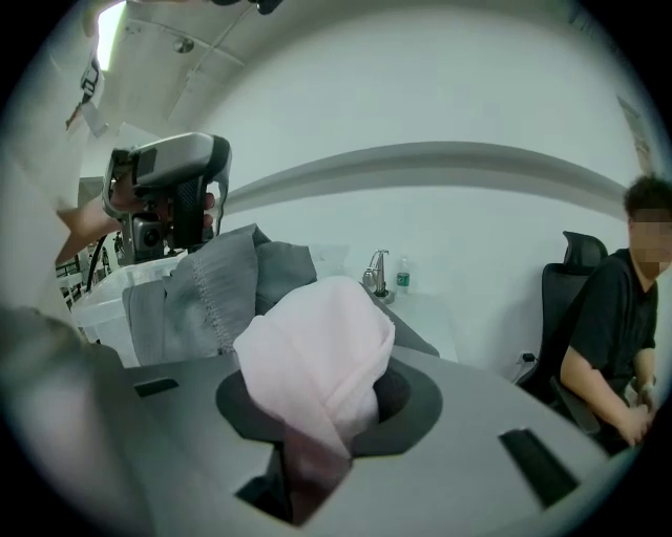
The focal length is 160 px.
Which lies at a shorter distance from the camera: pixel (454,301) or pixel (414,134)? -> pixel (414,134)
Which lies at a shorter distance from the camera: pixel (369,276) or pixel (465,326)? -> pixel (369,276)
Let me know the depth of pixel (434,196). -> 67.0 centimeters
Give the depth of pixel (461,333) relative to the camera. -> 71.2 centimeters
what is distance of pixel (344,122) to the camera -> 64.0 centimeters
